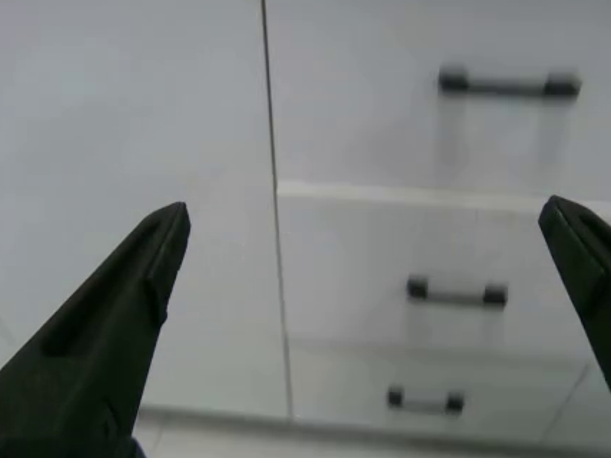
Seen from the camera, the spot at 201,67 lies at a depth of 14.9 in.
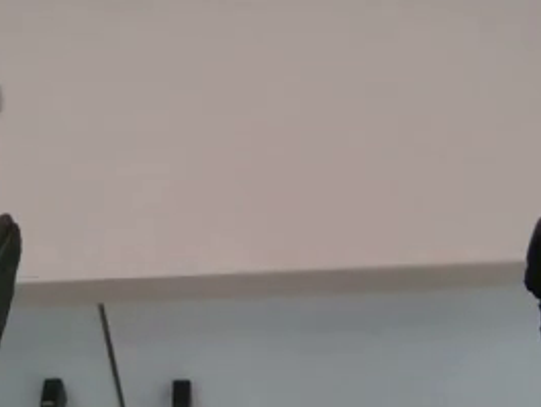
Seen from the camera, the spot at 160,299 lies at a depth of 13.7 in.
